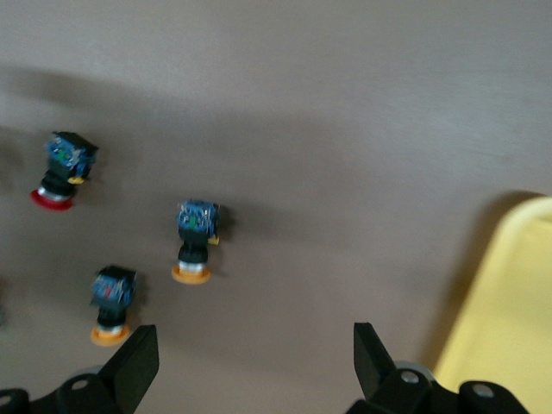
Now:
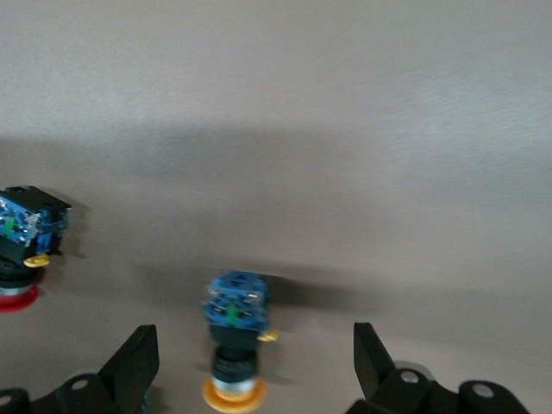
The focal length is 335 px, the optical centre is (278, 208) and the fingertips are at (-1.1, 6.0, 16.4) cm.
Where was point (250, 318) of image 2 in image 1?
[203, 227]
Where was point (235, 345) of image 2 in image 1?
[193, 242]
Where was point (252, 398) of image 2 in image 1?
[200, 276]
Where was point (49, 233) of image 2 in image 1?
[84, 163]
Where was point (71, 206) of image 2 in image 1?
[99, 148]
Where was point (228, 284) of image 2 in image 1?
[193, 204]
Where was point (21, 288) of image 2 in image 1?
[63, 196]
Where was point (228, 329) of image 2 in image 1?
[189, 231]
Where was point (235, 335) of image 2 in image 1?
[193, 235]
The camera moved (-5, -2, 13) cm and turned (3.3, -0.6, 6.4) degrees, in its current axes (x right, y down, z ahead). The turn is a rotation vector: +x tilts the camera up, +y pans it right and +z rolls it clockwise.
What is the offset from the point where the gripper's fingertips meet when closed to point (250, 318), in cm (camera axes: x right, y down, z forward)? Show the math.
In image 1: (203, 227)
Lens distortion: small
With the camera's turn undone = (203, 227) rotated by (-3.3, 0.6, -6.4) degrees = (210, 254)
Disparity in y = 254 − 318 = -64 px
Pixels from centre = 254 − 208 = 46 px
Depth = (focal length × move down − pixels from centre × move ahead) ÷ disparity = (335 × (-2) − 46 × 13) ÷ (-64) = (-670 − 598) ÷ (-64) = -1268 ÷ (-64) = 19.8 cm
Right of the camera = (x − centre x) × depth ÷ focal length = (250 − 278) × 19.8 ÷ 335 = -1.7 cm
Down from the camera = (y − centre y) × depth ÷ focal length = (318 − 208) × 19.8 ÷ 335 = 6.5 cm
From the fingertips = (right, down, depth) − fingertips = (-1.7, 6.5, 19.8) − (-1.1, 6.0, 16.4) = (-0.6, 0.5, 3.4) cm
Between the fingers? no
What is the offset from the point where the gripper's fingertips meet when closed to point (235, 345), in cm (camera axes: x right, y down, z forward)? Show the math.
In image 1: (193, 242)
Lens distortion: small
With the camera's turn undone = (193, 242) rotated by (-3.3, 0.6, -6.4) degrees = (201, 271)
Disparity in y = 271 − 345 = -74 px
Pixels from centre = 271 − 208 = 63 px
Depth = (focal length × move down − pixels from centre × move ahead) ÷ disparity = (335 × (-2) − 63 × 13) ÷ (-74) = (-670 − 819) ÷ (-74) = -1489 ÷ (-74) = 20.1 cm
Right of the camera = (x − centre x) × depth ÷ focal length = (235 − 278) × 20.1 ÷ 335 = -2.6 cm
Down from the camera = (y − centre y) × depth ÷ focal length = (345 − 208) × 20.1 ÷ 335 = 8.2 cm
From the fingertips = (right, down, depth) − fingertips = (-2.6, 8.2, 20.1) − (-1.1, 6.0, 16.4) = (-1.5, 2.2, 3.7) cm
Between the fingers? no
